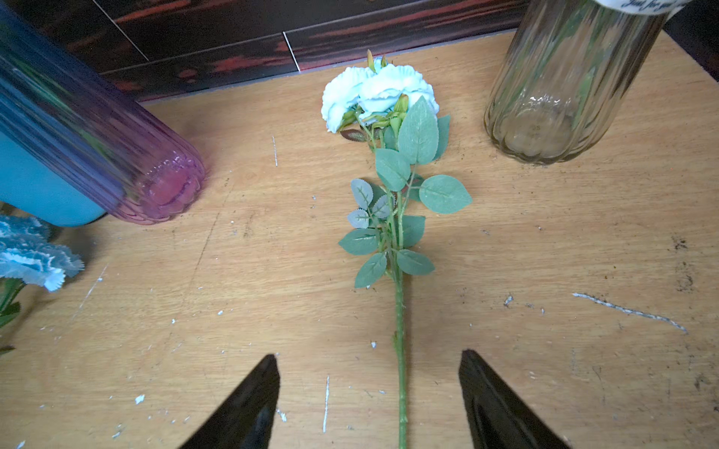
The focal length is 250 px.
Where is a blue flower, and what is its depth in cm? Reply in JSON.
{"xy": [379, 92], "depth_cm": 22.8}
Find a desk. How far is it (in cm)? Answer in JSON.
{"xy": [544, 272], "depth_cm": 19.6}
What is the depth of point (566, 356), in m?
0.170
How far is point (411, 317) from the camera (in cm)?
19.8
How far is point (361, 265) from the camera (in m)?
0.226
